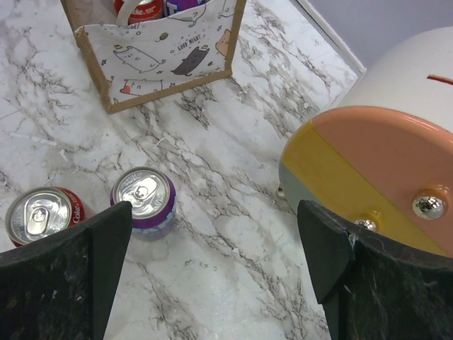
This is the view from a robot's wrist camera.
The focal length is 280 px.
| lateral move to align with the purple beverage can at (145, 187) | 7 cm left. |
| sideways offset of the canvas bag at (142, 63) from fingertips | 10 cm left. |
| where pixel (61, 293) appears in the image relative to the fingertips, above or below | Below. |
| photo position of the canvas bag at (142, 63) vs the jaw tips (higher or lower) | Higher. |
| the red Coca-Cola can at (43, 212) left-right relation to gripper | Left. |
